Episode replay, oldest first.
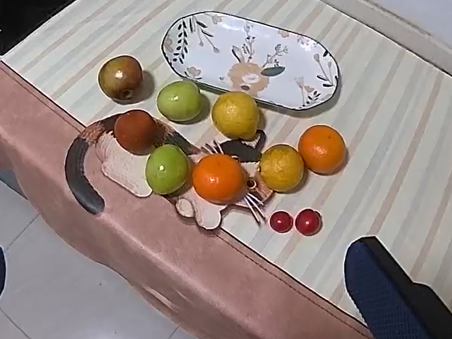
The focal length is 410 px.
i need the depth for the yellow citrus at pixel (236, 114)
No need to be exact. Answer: 0.54 metres
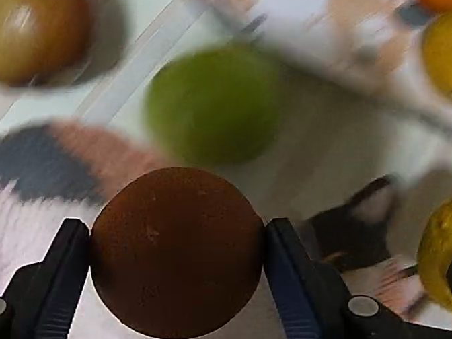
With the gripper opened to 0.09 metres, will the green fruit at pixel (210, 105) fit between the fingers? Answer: yep
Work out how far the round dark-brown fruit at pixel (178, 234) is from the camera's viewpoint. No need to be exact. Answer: 0.11 metres
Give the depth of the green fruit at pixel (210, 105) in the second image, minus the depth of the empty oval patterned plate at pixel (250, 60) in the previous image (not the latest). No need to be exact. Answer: -0.48 metres
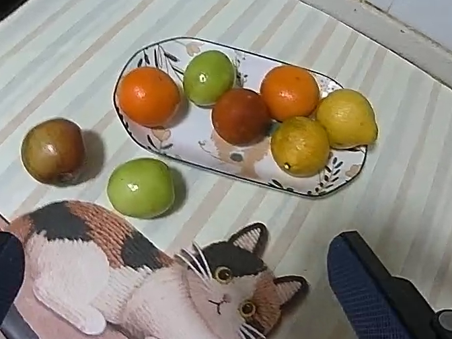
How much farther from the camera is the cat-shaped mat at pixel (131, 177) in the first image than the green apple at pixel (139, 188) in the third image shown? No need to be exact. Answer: 0.18 metres
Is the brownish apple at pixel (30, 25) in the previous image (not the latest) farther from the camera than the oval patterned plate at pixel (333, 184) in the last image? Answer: nope
